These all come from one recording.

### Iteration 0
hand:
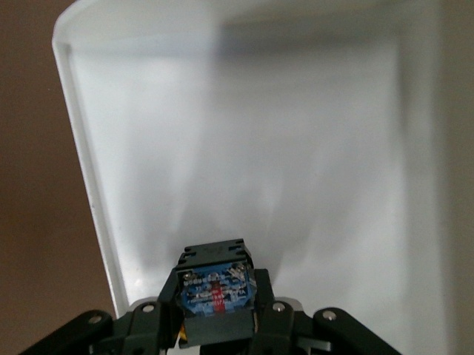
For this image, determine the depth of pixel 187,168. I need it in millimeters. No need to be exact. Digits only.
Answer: 166
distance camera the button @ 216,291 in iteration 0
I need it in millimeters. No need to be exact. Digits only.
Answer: 134
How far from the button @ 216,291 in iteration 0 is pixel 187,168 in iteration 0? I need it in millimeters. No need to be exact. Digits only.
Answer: 69

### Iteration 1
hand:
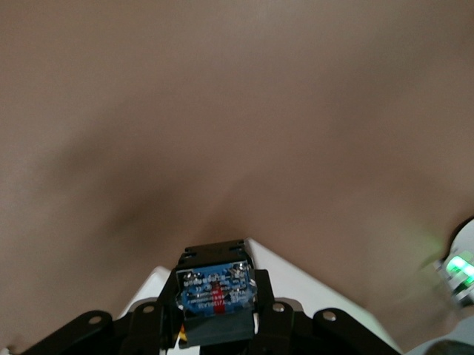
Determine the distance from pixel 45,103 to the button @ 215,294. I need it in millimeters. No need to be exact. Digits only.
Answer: 462
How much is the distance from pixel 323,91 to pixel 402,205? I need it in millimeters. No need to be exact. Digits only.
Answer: 290

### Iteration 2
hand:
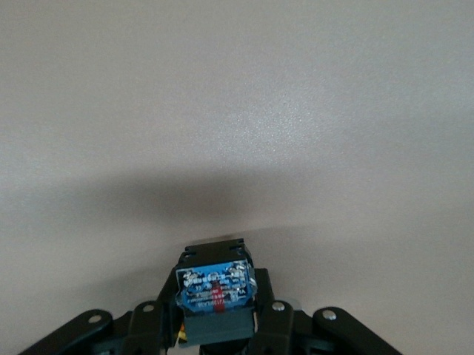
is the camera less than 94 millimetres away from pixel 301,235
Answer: no
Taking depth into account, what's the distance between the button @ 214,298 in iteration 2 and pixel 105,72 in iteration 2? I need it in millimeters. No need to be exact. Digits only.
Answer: 136
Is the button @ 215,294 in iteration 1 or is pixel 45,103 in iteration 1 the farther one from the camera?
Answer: pixel 45,103 in iteration 1
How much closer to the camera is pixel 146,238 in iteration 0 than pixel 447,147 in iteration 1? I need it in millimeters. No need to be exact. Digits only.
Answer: 376
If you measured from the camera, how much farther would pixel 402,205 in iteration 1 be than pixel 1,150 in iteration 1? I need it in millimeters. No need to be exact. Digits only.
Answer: 119
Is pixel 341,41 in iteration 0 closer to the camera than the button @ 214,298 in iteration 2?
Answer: no
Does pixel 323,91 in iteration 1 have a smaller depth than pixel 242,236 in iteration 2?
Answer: no
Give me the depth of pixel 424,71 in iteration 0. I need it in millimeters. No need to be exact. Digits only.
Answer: 164
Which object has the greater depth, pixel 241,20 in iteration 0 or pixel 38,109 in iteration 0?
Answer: pixel 38,109 in iteration 0
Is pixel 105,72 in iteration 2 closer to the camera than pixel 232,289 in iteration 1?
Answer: no
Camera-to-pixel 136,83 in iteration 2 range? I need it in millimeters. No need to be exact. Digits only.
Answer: 162
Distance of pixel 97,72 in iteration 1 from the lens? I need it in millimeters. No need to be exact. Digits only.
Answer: 439
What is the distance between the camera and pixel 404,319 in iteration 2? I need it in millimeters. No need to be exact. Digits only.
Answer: 177
